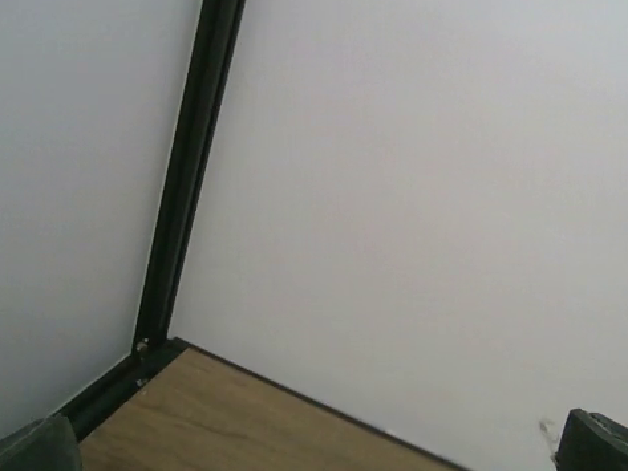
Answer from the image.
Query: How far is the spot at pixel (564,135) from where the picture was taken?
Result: The scene depth at the spot at pixel (564,135) is 45.2 cm.
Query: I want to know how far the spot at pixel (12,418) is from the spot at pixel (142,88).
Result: In the real scene, the spot at pixel (12,418) and the spot at pixel (142,88) are separated by 30.6 cm, point to point.
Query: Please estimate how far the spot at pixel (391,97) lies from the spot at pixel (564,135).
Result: From the spot at pixel (391,97) to the spot at pixel (564,135) it is 15.6 cm.
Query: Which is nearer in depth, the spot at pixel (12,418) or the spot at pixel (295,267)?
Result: Looking at the spot at pixel (12,418) and the spot at pixel (295,267), what sits nearer the lens is the spot at pixel (12,418).
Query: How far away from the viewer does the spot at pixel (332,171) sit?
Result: Along the camera's viewing axis, the spot at pixel (332,171) is 52.1 cm out.
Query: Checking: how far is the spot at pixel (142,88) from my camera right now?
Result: By my estimate, the spot at pixel (142,88) is 44.9 cm from the camera.
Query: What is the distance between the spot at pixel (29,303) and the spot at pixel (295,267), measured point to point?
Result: Going straight from the spot at pixel (29,303) to the spot at pixel (295,267) covers 25.6 cm.
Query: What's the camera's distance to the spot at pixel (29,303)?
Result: By my estimate, the spot at pixel (29,303) is 41.0 cm from the camera.
